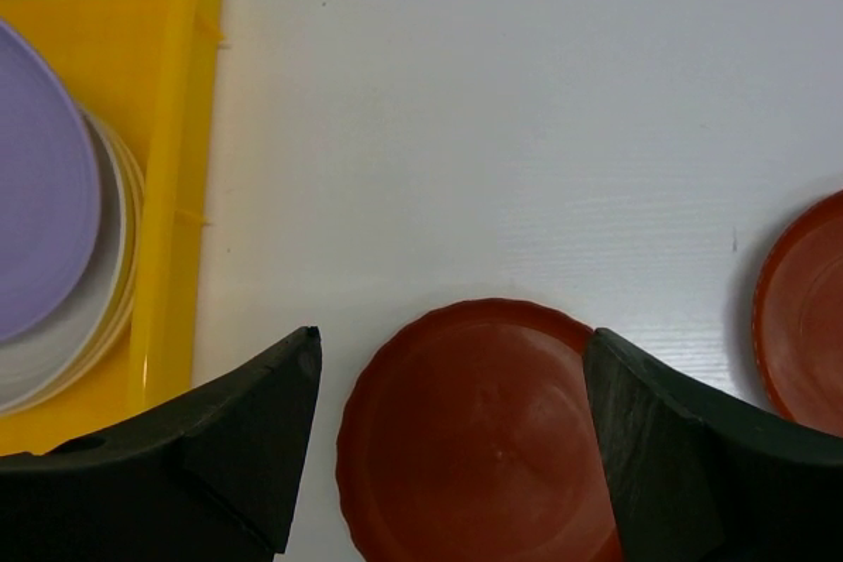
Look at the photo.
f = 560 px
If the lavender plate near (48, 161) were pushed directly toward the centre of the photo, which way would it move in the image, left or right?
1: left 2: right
2: right
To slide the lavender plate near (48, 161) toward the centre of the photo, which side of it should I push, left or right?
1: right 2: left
2: left
